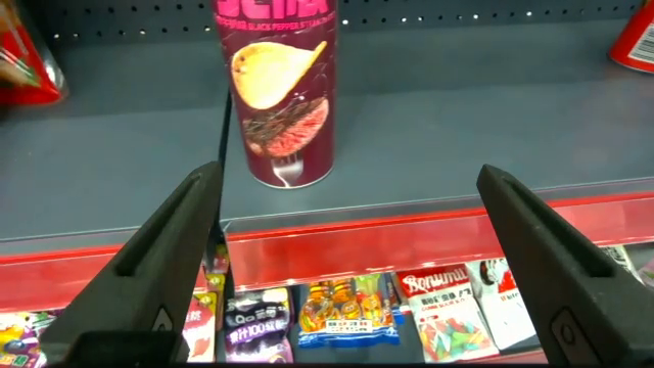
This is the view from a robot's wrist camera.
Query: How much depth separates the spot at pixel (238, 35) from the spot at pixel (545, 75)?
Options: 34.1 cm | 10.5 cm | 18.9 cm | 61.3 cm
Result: 18.9 cm
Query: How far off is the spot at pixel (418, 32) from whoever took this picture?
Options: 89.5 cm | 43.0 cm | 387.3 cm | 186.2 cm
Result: 43.0 cm
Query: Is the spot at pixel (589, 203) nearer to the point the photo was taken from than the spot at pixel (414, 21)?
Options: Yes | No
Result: Yes
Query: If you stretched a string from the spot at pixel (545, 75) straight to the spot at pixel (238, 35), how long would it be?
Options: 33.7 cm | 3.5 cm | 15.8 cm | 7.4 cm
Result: 33.7 cm
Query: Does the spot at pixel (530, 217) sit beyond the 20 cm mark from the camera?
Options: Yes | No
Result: No
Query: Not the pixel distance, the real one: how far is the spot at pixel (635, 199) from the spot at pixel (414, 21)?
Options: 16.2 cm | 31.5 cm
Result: 31.5 cm
